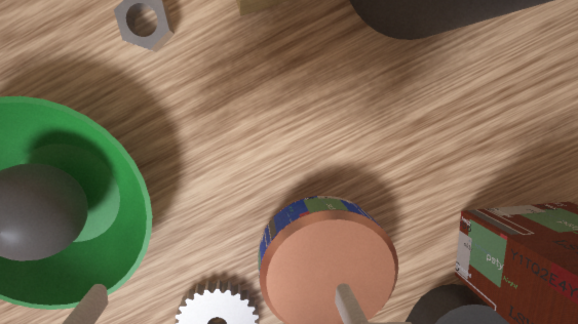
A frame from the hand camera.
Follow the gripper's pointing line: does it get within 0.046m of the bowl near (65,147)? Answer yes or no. no
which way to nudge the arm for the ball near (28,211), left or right Left, that's it.
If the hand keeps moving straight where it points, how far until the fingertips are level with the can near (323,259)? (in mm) The can near (323,259): 54mm.
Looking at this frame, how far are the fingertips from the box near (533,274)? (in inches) That's about 6in.
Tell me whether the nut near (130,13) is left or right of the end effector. Left, judging by the image.
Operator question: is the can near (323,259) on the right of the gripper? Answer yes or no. yes
